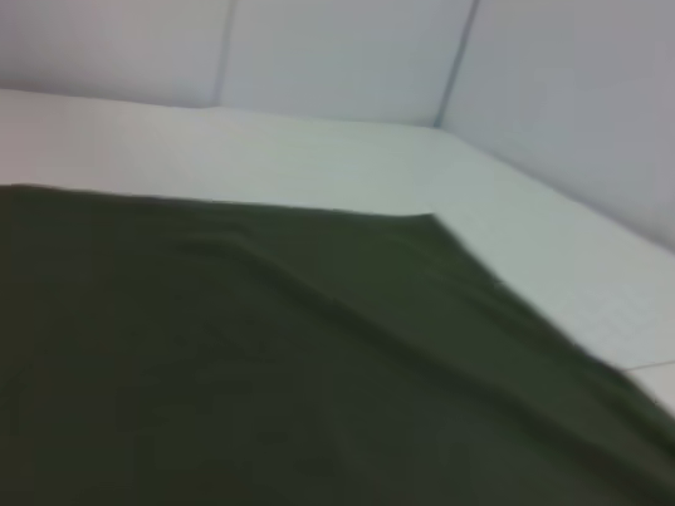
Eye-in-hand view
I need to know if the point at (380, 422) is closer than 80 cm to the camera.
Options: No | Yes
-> Yes
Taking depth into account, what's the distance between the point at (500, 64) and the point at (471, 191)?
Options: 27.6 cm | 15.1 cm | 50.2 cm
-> 27.6 cm
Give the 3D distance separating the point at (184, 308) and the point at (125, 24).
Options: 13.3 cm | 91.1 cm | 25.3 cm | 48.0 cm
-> 48.0 cm
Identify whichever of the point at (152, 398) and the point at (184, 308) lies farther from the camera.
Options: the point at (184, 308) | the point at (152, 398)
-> the point at (184, 308)
